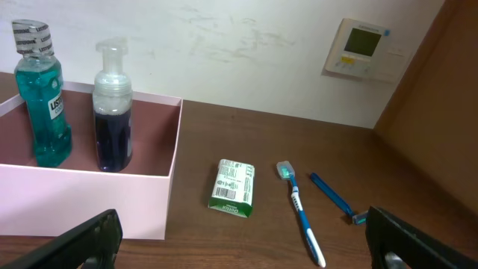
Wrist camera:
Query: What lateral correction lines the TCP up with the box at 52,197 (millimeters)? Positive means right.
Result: -162
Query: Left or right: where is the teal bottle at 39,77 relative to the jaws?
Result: left
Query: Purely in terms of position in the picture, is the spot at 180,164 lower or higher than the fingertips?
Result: higher
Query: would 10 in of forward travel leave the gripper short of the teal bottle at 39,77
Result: no
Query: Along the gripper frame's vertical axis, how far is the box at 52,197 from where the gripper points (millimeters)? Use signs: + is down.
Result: 67
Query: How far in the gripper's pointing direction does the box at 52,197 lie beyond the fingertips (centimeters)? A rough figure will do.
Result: 9
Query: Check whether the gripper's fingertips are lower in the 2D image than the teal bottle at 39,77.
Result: yes
